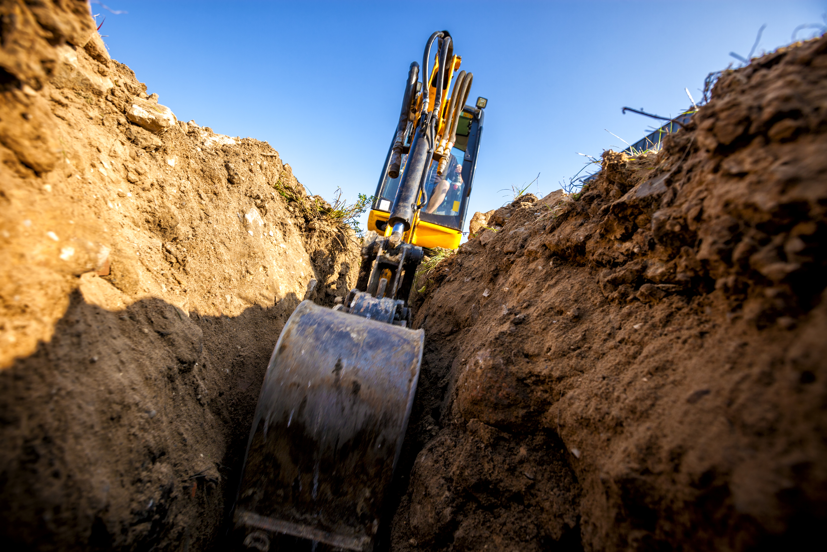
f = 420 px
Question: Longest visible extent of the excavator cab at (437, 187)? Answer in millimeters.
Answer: About 1746 mm

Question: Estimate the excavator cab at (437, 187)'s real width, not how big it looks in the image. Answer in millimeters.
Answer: About 1104 mm

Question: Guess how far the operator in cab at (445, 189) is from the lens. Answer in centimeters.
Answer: About 480.2 cm

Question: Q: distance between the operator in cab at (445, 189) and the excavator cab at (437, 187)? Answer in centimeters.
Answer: About 14.1 cm

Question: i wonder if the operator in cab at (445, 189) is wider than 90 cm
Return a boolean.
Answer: False

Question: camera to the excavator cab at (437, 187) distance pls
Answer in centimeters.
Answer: About 470.4 cm

